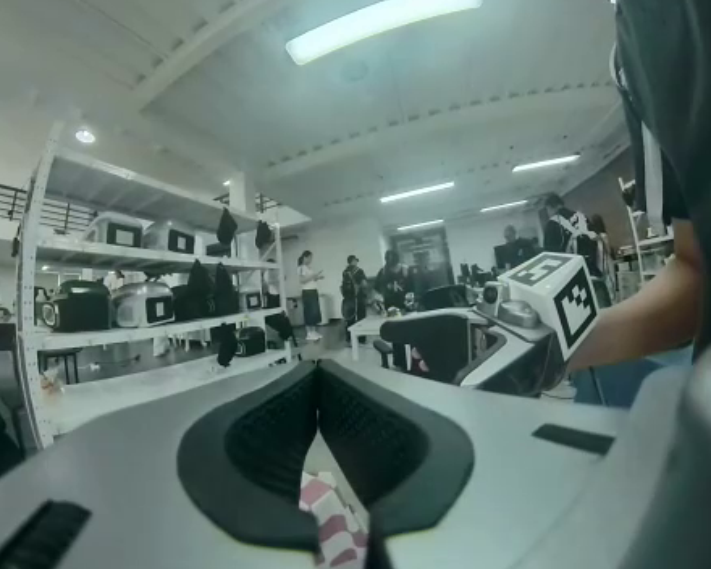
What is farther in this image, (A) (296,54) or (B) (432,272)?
(B) (432,272)

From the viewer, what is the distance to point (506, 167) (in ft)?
13.180

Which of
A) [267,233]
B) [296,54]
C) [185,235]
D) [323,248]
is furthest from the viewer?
[323,248]

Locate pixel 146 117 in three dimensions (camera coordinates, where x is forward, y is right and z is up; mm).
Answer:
(1260, -1708, 1365)

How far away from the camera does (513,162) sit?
382.1 cm

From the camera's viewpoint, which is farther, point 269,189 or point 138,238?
point 269,189

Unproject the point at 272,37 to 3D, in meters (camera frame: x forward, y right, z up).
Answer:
(1.109, -0.504, 1.703)

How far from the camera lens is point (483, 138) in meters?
2.940

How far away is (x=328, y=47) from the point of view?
3.397 feet

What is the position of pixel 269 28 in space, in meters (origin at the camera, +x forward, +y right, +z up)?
(1.024, -0.501, 1.705)

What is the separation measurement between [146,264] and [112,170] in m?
0.752

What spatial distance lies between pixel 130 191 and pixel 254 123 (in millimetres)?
1547

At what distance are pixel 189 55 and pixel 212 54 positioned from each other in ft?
0.923

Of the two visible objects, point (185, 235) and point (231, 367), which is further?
point (231, 367)

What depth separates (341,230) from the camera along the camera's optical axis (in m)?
5.238

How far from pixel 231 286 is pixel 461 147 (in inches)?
139.29

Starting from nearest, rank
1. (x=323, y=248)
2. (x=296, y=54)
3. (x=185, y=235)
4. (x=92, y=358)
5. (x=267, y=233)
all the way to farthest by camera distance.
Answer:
1. (x=296, y=54)
2. (x=185, y=235)
3. (x=267, y=233)
4. (x=92, y=358)
5. (x=323, y=248)

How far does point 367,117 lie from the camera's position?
2.283m

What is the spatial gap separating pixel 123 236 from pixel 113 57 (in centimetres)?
141.3

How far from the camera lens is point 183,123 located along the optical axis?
1.663m

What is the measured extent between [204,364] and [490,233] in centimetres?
659.3

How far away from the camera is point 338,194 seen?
433.6 centimetres

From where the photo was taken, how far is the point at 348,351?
13.911 feet
